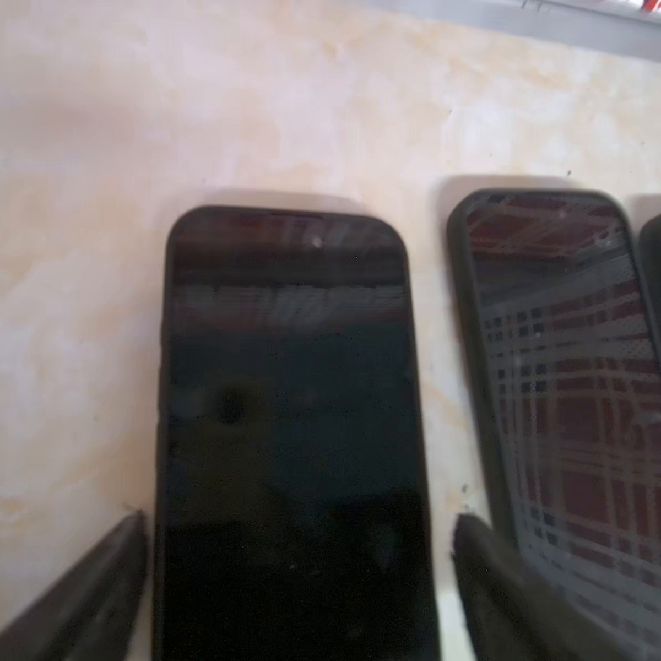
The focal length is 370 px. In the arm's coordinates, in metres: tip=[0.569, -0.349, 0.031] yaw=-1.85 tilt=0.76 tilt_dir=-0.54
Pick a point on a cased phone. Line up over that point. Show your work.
Cased phone: pixel (290, 401)
Going straight down, the gripper lands at: (293, 538)
Gap right in the picture ≈ -0.001 m
Gap up in the picture ≈ 0.033 m
Picture right, in the arm's axes = (cos(yaw), sin(yaw)) = (cos(-1.85), sin(-1.85)) = (-0.276, -0.961)
Picture up, in the arm's axes = (-sin(yaw), cos(yaw)) = (0.961, -0.276)
Move = gap right · picture right + gap up · picture up = -0.001 · (-0.276, -0.961) + 0.033 · (0.961, -0.276) = (0.032, -0.008) m
New position = tip + move = (0.569, -0.349) + (0.032, -0.008) = (0.601, -0.357) m
Length of the move = √(0.032² + (-0.008)²) = 0.033 m
Lined up before the move (within 0.02 m)? 0.033 ≥ 0.02, so no
